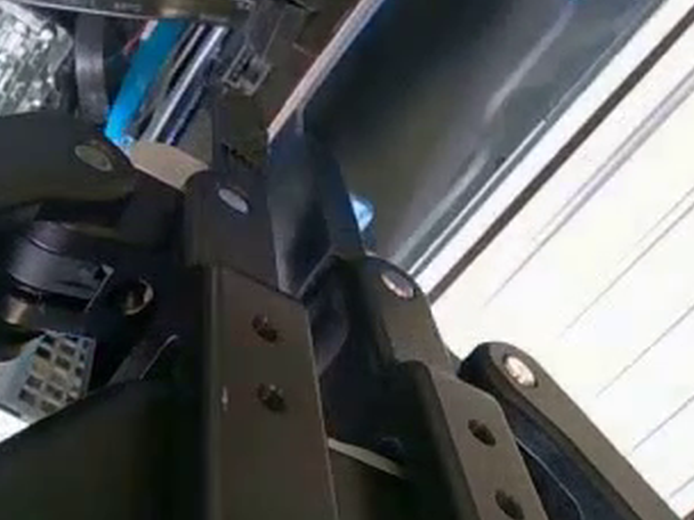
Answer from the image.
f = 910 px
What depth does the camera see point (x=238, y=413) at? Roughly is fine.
I'd say 8 cm.
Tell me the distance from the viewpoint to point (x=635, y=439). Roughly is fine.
Roughly 47 cm from the viewpoint.
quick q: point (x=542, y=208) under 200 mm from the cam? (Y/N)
N
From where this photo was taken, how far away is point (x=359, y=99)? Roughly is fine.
Depth: 27 cm.
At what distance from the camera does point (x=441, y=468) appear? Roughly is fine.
I'd say 9 cm.
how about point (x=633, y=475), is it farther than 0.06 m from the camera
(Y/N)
Y
